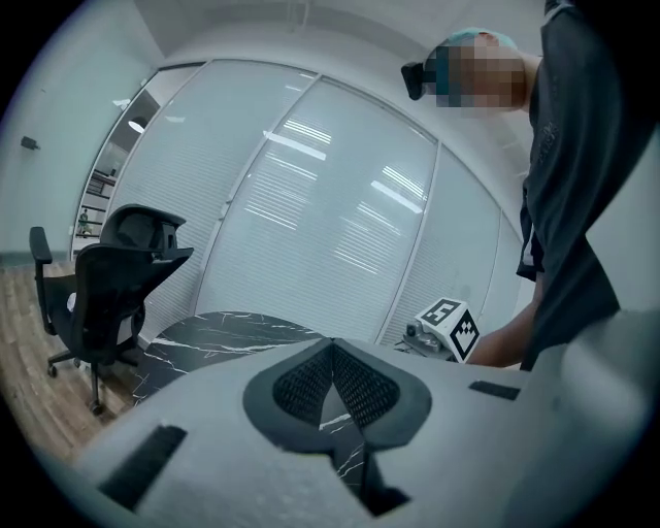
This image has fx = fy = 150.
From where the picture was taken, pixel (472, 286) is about 107.2 cm away.
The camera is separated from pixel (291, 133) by 74.8 cm.
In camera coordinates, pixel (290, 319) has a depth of 79.2 cm.
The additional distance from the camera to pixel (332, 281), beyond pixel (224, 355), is 47.3 cm.
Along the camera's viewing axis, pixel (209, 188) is 67.0 cm out.
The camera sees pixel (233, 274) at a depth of 72.8 cm.
